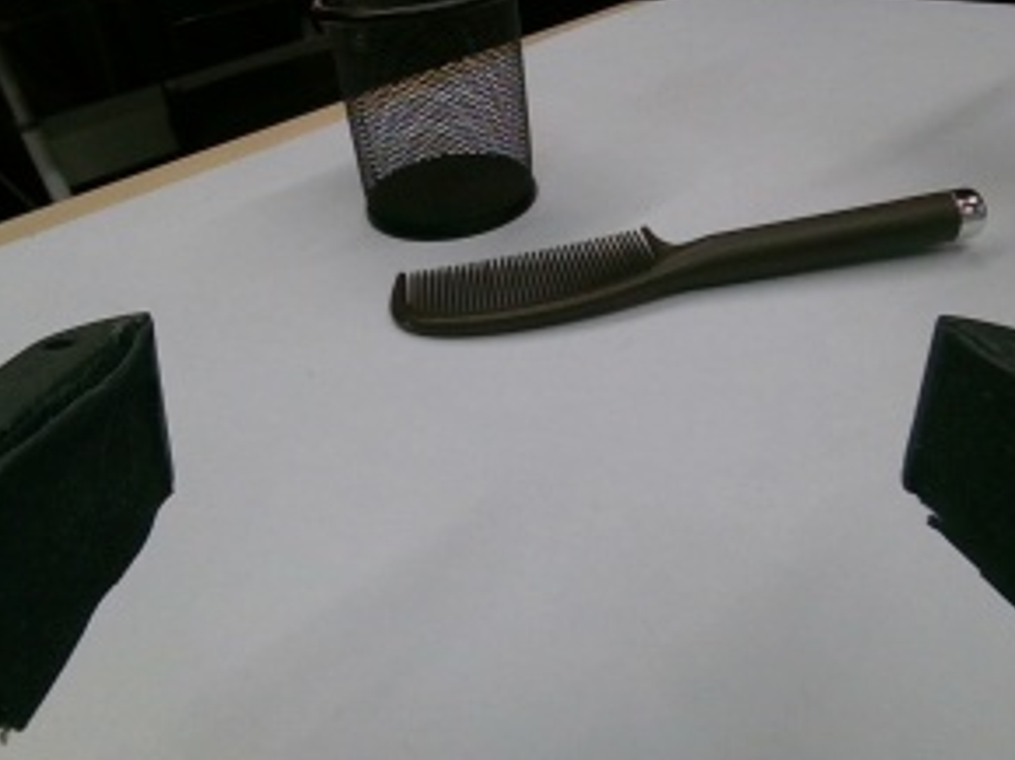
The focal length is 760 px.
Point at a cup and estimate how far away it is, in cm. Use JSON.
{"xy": [418, 26], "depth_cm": 29.0}
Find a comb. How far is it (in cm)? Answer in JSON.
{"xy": [526, 292], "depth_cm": 28.6}
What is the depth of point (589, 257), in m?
0.303
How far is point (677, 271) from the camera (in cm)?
28.2
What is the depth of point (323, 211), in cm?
38.4
